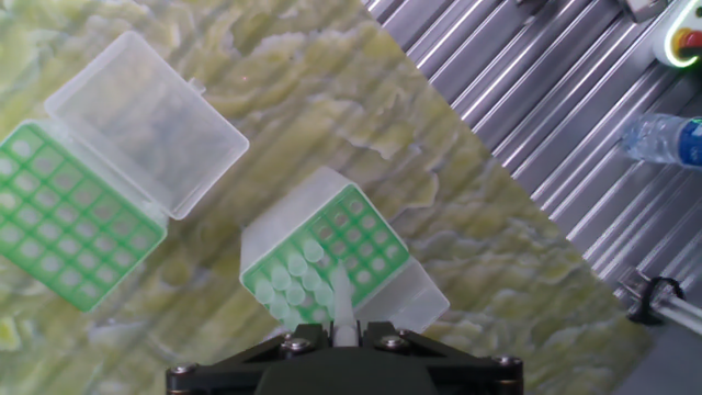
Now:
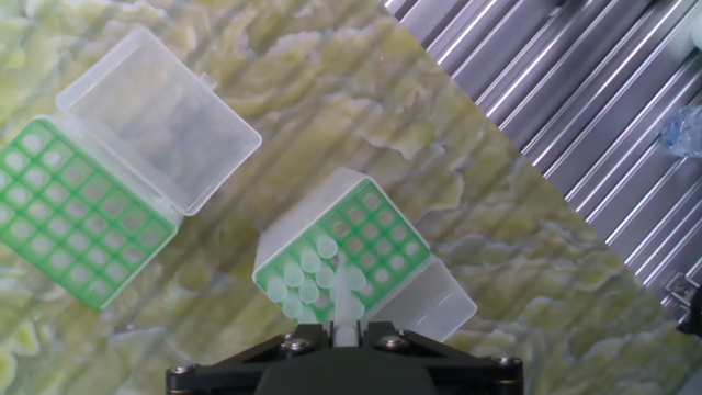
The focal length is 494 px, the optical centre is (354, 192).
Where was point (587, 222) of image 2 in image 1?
[550, 219]
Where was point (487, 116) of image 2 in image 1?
[462, 119]
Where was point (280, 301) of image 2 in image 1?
[267, 303]
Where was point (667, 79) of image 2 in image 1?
[629, 87]
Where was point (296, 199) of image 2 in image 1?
[278, 197]
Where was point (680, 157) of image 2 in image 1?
[637, 160]
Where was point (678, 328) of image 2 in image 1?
[629, 318]
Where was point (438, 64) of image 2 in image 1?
[417, 68]
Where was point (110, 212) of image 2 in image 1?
[100, 217]
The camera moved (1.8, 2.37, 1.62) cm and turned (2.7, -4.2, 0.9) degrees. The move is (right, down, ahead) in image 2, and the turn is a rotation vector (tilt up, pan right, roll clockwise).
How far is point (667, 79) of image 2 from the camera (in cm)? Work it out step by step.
Same point in image 1: (629, 87)
Lens distortion: small
Without the rotation = (629, 87) rotated by (-2.7, 4.2, -0.9) degrees = (674, 102)
Disparity in y = 102 - 79 = 23 px
Pixels from centre = 102 - 192 = -90 px
Depth = (focal length * move down - pixels from centre * move ahead) / disparity = (494 * 2.37 - (-90) * 1.62) / 23 = (1170.78 - (-145.8)) / 23 = 1316.58 / 23 = 57.2 cm
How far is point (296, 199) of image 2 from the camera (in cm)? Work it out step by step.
Same point in image 1: (278, 197)
Lens distortion: small
Without the rotation = (278, 197) rotated by (-2.7, 4.2, -0.9) degrees = (315, 221)
Disparity in y = 221 - 199 = 22 px
Pixels from centre = 221 - 192 = 29 px
Depth = (focal length * move down - pixels from centre * move ahead) / disparity = (494 * 2.37 - 29 * 1.62) / 22 = (1170.78 - 46.98) / 22 = 1123.8 / 22 = 51.1 cm
